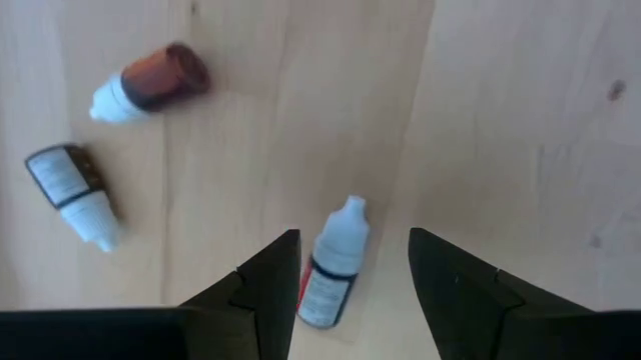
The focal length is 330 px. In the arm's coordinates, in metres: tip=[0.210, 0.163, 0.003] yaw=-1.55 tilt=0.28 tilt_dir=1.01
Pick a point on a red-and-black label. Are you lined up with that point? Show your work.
Red-and-black label: pixel (331, 272)
Going straight down, the gripper lands at: (353, 239)
Gap right in the image ≈ -0.006 m
Gap up in the image ≈ -0.012 m
Image right, in the arm's axes = (cos(yaw), sin(yaw)) = (cos(-1.55), sin(-1.55)) = (0.021, -1.000)
Image up, in the arm's axes = (-sin(yaw), cos(yaw)) = (1.000, 0.021)
Move = gap right × image right + gap up × image up = -0.006 × (0.021, -1.000) + (-0.012) × (1.000, 0.021) = (-0.012, 0.006) m
Target = tip + move = (0.210, 0.163) + (-0.012, 0.006) = (0.198, 0.169) m
Distance to move = √((-0.012)² + 0.006²) = 0.013 m
Lined up (within 0.02 m)? 0.013 < 0.02, so yes
